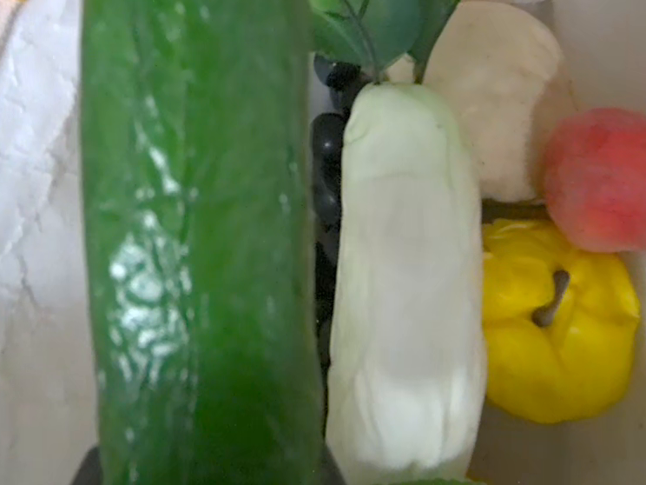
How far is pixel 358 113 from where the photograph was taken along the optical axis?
0.171 m

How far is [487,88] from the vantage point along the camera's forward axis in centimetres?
20.8

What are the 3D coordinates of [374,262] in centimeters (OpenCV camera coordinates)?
(1.2, 0.4, 16.6)

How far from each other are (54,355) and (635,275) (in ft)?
0.602

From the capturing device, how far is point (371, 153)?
16.6cm

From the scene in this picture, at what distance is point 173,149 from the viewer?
60mm

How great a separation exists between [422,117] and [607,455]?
0.132 meters

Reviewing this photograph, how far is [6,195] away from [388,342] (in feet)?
0.343

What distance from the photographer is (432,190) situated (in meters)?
0.162

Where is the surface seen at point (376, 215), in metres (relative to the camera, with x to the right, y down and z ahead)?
(0.013, -0.008, 0.165)

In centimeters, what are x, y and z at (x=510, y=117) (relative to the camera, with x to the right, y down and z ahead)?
(6.2, -4.1, 20.9)

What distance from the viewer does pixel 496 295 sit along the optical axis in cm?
20.8

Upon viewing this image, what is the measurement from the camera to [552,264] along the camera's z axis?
20.8cm

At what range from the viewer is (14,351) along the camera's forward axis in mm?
140

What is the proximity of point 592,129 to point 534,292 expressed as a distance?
5.2 centimetres

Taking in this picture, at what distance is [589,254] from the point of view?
20.9 centimetres

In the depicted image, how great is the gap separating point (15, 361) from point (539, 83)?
18.5 cm
